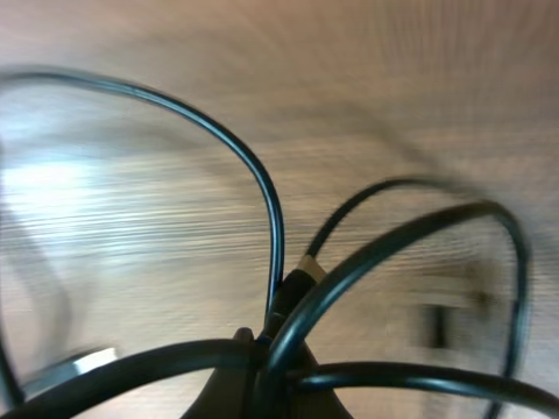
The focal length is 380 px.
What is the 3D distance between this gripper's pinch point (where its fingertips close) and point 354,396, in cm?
11.2

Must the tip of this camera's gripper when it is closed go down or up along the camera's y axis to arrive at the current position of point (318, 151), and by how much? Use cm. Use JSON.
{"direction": "up", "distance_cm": 6.1}

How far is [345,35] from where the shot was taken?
0.561ft

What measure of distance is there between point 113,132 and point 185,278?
0.082 metres

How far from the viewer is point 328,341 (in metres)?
0.183

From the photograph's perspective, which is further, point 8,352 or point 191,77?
point 8,352

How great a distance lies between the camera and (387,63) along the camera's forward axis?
17.0cm

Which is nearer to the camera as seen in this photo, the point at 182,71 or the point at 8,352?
the point at 182,71

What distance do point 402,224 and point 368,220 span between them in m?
0.015

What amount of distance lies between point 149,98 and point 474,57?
0.151 meters

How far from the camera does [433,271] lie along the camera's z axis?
0.175 meters

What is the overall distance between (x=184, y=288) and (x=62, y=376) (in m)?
0.089

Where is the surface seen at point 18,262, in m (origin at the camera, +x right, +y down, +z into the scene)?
(-0.141, 0.029, 0.199)

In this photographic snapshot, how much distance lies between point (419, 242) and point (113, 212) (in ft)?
0.494

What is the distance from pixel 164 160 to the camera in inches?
7.29

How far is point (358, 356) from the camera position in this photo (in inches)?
7.18

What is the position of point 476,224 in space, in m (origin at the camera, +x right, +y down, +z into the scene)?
(0.089, 0.007, 0.171)

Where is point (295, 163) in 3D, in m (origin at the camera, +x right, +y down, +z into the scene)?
(0.007, -0.022, 0.178)

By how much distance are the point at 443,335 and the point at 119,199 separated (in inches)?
6.71

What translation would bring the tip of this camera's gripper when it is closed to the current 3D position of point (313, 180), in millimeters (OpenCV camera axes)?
(19, -48, 83)

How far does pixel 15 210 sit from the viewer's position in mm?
197

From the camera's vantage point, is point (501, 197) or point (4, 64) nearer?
point (501, 197)

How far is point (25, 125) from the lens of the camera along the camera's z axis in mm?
192

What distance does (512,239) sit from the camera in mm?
170

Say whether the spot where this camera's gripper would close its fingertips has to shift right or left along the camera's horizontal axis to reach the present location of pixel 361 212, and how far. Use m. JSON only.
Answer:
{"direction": "right", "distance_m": 0.041}
